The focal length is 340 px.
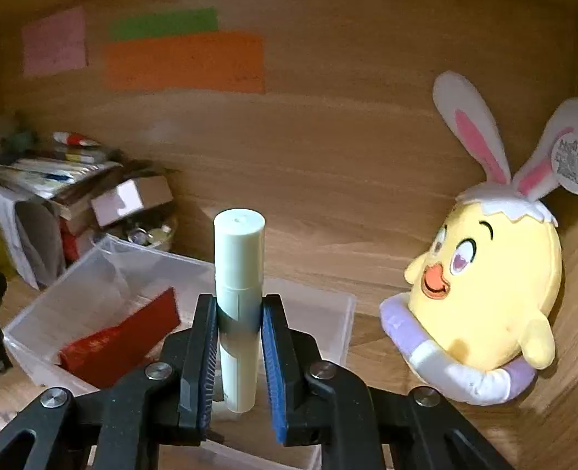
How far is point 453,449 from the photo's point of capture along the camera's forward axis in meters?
0.06

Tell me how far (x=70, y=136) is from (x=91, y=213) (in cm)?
13.3

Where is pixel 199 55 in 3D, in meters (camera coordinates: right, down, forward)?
(-0.089, -0.190, 0.313)

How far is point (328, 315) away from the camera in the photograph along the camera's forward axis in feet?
0.97

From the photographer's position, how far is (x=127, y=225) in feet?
1.20

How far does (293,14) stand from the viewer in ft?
0.90

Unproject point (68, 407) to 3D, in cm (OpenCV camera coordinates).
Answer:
(-4.6, 3.9, 5.5)

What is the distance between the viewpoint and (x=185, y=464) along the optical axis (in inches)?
8.27

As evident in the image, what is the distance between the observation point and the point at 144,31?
0.31 metres

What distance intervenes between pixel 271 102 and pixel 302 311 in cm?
20.5

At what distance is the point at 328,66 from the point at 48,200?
0.34 meters

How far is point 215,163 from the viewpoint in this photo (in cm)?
37.7

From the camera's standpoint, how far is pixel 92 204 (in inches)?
13.87

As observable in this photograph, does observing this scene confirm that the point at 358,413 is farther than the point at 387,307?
No

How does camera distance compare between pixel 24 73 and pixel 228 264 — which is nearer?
pixel 228 264

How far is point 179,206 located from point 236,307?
0.34m

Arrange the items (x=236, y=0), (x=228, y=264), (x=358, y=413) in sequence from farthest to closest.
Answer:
(x=236, y=0), (x=228, y=264), (x=358, y=413)

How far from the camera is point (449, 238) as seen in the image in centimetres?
26.2

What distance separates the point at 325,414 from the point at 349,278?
1.139ft

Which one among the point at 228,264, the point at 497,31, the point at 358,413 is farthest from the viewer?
the point at 497,31

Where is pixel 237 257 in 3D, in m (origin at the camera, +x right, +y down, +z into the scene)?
(-0.015, 0.007, 0.099)

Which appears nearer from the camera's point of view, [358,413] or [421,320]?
[358,413]

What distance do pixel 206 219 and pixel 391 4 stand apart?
0.33 metres
